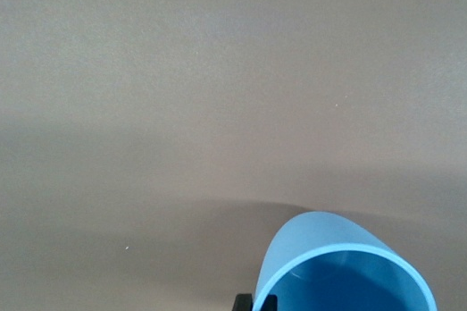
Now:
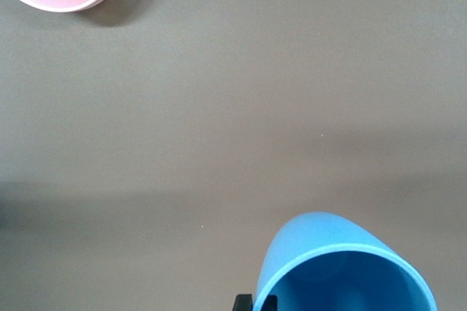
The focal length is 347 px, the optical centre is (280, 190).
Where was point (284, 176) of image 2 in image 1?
[59, 302]
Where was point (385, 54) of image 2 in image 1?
[244, 131]
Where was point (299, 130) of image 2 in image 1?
[87, 232]
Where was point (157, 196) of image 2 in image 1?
out of view
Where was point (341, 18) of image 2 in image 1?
[168, 56]
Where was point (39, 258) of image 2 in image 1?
out of view
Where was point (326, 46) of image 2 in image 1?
[139, 99]
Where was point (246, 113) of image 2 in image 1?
out of view
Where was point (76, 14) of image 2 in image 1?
out of view
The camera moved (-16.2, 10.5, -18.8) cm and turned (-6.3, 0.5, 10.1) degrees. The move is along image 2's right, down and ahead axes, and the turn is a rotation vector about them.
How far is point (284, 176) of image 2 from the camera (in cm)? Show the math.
In image 1: (59, 302)
Lens distortion: small
With the camera's turn undone = (59, 302) rotated by (6.3, -0.5, -10.1) degrees = (82, 298)
Parallax in x = 82 - 284 = -202 px
Pixels from centre = 82 - 280 = -198 px
Depth = (focal length * move right - pixels from centre * move ahead) / parallax = (347 * (-16.2) - (-198) * (-18.8)) / (-202) = (-5621.4 - 3722.4) / (-202) = -9343.8 / (-202) = 46.3 cm
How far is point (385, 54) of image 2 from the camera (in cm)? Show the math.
In image 1: (244, 131)
Lens distortion: small
With the camera's turn undone = (244, 131) rotated by (6.3, -0.5, -10.1) degrees = (227, 99)
Parallax in x = 227 - 385 = -158 px
Pixels from centre = 227 - 280 = -53 px
Depth = (focal length * move right - pixels from centre * move ahead) / parallax = (347 * (-16.2) - (-53) * (-18.8)) / (-158) = (-5621.4 - 996.4) / (-158) = -6617.8 / (-158) = 41.9 cm
